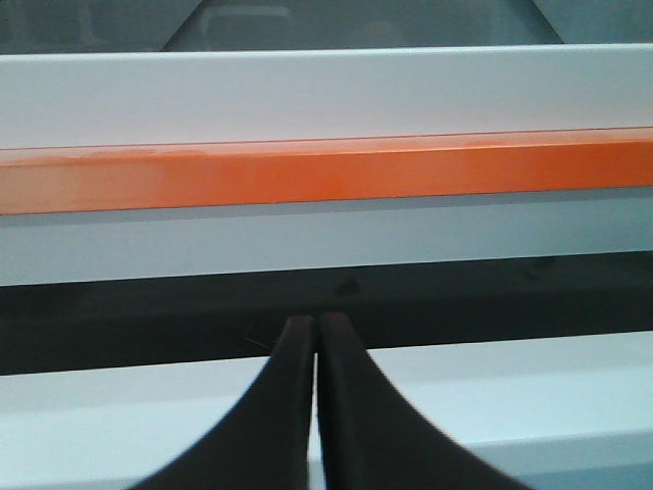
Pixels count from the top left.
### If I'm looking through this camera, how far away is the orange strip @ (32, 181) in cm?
19.7 centimeters

